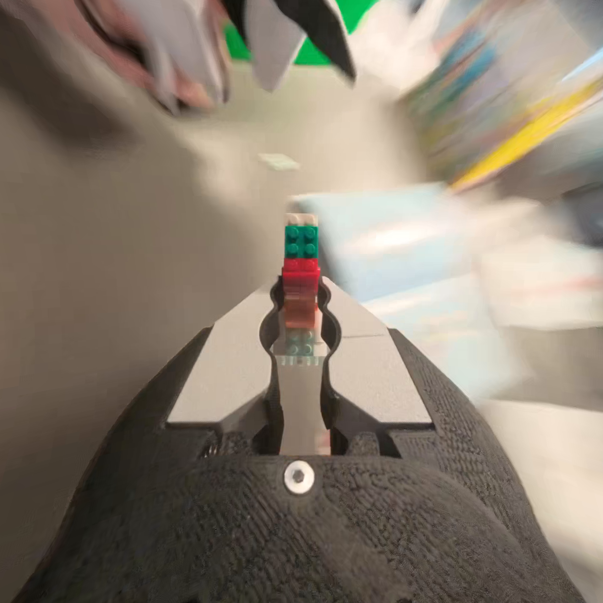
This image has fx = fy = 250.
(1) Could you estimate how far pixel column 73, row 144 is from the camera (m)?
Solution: 0.193
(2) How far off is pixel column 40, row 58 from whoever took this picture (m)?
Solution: 0.205
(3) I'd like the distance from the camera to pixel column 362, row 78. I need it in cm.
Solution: 37.9
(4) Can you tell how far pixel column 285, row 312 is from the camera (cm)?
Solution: 13.7
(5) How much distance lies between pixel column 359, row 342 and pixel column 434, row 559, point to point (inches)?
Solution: 2.2
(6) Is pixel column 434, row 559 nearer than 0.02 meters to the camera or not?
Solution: no
